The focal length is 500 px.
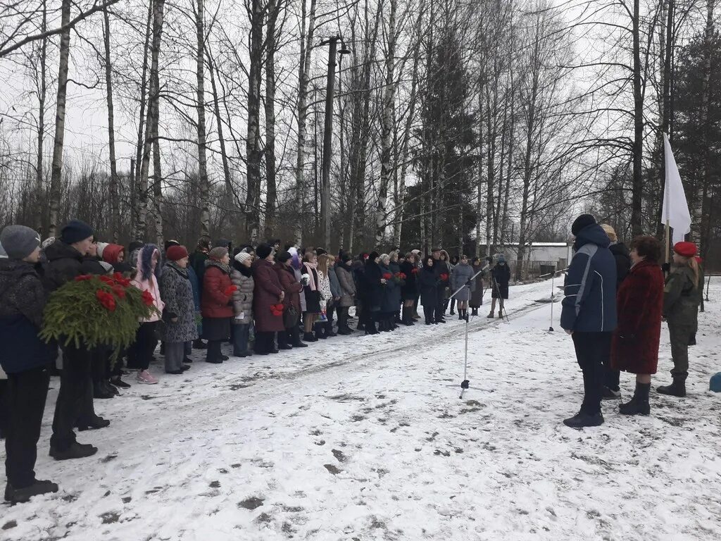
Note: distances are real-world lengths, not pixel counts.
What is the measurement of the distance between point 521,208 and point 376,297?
22.0 meters

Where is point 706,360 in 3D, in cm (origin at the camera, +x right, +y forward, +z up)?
(650, 935, -169)

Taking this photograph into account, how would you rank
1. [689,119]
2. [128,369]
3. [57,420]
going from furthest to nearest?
[689,119] → [128,369] → [57,420]

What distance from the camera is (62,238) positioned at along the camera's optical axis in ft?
15.3

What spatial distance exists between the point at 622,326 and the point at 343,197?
654 inches

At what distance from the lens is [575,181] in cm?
1240

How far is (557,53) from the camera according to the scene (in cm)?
1775

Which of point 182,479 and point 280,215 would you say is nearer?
point 182,479

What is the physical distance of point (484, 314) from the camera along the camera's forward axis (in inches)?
657

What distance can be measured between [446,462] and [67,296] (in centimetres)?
362

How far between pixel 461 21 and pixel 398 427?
56.4 ft

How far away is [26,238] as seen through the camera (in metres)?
3.87

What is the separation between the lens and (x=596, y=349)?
5480 millimetres

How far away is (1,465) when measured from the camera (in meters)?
4.43

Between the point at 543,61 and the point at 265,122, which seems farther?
the point at 543,61

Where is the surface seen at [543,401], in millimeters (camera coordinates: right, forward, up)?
(2388, 6484, -1710)

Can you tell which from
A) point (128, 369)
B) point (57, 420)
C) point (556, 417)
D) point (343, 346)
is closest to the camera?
point (57, 420)

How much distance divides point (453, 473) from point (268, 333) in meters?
5.54

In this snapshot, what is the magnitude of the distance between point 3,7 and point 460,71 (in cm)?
1512

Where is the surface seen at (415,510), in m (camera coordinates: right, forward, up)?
(0.42, 3.82, -1.84)

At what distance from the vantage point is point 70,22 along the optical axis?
673 centimetres

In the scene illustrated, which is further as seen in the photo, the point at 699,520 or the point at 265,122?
the point at 265,122

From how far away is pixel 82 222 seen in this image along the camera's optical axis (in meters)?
4.82
